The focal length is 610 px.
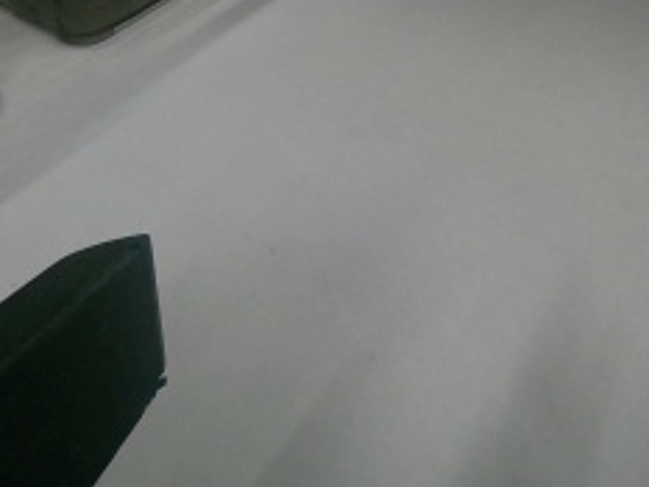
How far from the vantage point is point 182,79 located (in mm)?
201

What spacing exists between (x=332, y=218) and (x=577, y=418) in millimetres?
79

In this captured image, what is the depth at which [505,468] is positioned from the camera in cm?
12.5

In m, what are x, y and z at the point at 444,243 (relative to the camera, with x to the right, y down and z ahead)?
(0.033, 0.000, 0.161)

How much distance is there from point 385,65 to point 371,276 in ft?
0.29

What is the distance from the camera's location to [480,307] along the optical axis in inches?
5.86

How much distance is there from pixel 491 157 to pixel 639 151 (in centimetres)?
5.0

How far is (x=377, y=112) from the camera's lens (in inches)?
7.59

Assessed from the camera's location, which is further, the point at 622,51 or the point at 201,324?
the point at 622,51

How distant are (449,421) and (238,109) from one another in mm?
115

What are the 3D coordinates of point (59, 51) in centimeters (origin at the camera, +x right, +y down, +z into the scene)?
(-8.7, -6.4, 20.9)

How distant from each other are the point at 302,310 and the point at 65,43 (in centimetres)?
13.3

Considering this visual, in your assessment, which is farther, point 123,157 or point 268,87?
point 268,87

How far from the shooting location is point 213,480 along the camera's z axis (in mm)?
125

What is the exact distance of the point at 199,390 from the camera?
136 millimetres

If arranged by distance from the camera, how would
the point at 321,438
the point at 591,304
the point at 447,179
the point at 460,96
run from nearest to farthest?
1. the point at 321,438
2. the point at 591,304
3. the point at 447,179
4. the point at 460,96

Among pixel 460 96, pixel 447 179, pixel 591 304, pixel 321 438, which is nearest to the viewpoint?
pixel 321 438

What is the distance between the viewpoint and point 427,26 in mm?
223

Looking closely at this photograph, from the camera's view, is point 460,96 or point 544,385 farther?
point 460,96

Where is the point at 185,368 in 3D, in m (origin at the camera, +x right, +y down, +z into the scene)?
(-0.030, 0.028, 0.139)

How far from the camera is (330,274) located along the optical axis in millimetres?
155

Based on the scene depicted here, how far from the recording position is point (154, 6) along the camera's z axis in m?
0.23
